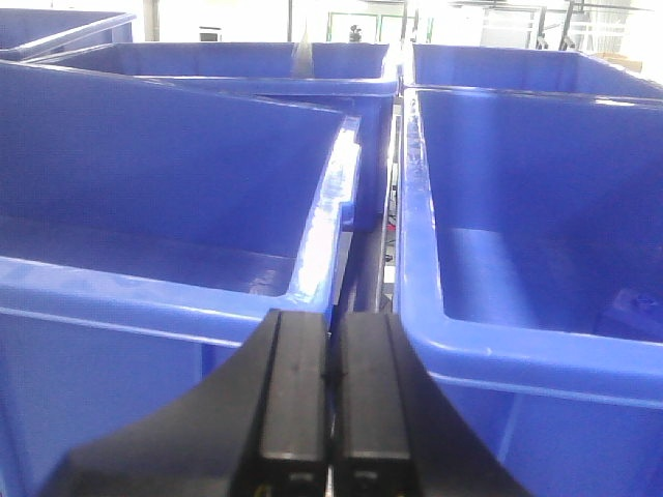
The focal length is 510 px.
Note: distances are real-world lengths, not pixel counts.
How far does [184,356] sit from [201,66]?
0.680 m

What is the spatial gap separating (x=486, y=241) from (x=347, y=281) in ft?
0.626

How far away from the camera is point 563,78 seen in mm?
932

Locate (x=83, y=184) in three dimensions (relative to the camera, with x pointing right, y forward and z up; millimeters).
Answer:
(-243, 536, 43)

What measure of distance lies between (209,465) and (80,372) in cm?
16.1

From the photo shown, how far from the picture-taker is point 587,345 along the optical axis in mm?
171

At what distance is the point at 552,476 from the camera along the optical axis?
0.185 meters

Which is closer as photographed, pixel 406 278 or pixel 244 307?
pixel 244 307

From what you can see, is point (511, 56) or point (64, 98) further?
point (511, 56)

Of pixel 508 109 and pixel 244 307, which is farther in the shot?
pixel 508 109

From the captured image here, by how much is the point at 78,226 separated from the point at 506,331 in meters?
0.498

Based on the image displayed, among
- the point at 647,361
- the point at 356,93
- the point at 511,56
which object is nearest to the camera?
the point at 647,361

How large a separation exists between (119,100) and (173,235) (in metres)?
0.145

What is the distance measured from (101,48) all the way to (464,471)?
0.754 m

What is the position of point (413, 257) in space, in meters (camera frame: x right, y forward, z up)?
(0.042, 0.223, -0.014)

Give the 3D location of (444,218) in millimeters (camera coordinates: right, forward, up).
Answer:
(157, 626, 9)

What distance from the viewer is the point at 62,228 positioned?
55.1 centimetres

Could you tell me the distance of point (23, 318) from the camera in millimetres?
190

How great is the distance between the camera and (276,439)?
0.077 m

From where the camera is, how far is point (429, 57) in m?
0.947

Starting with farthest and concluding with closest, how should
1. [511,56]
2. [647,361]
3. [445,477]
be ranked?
[511,56]
[647,361]
[445,477]

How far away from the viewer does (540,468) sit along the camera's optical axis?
184 millimetres

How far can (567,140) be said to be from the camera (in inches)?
22.43
